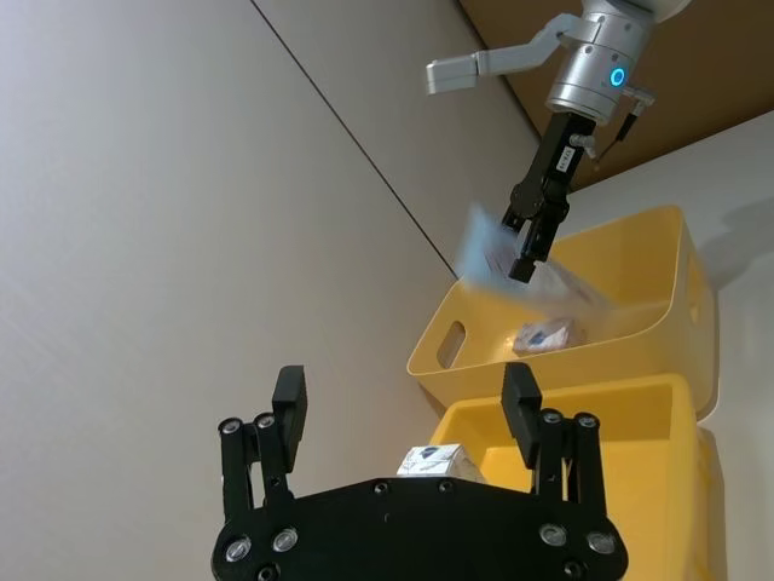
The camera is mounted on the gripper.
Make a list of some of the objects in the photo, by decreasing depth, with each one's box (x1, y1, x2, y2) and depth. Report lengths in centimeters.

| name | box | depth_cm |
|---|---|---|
| yellow plastic bin | [408, 207, 716, 412] | 52.9 |
| white box | [397, 444, 486, 483] | 40.9 |
| yellow plastic bin | [432, 374, 712, 581] | 39.1 |

